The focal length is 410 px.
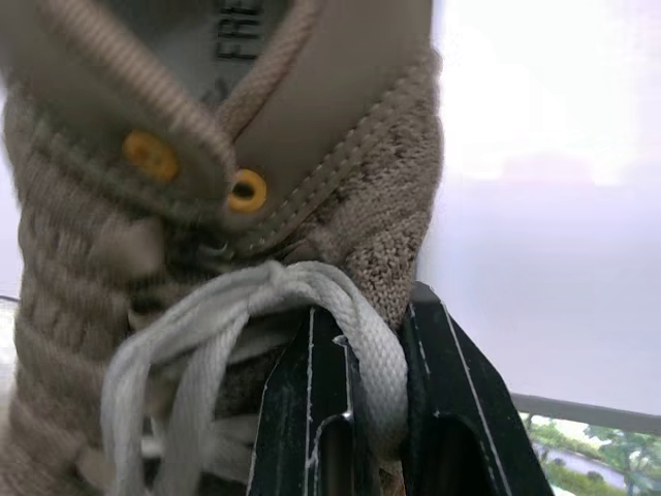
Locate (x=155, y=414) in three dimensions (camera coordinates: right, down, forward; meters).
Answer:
(-0.032, 0.030, 0.073)

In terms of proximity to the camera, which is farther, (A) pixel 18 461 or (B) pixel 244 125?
(A) pixel 18 461

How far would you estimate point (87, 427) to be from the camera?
0.093m

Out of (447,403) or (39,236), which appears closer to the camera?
(447,403)

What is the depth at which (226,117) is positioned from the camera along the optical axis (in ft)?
0.229

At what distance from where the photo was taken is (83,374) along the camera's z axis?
0.296 ft

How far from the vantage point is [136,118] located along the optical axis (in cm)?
6.4

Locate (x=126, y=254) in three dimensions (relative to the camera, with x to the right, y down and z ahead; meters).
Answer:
(-0.039, 0.001, 0.077)

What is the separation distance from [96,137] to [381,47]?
5.2 centimetres

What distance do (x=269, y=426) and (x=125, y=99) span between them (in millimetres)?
54

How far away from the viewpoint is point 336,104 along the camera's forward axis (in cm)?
7.2

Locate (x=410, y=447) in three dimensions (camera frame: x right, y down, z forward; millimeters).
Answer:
(13, 32, 66)

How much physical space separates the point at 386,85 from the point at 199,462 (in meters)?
0.078

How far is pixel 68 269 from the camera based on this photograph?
84 millimetres

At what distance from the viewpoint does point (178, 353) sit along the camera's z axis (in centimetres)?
7.4

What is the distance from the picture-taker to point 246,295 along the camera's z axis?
76 millimetres

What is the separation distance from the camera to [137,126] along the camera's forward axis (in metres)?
0.065
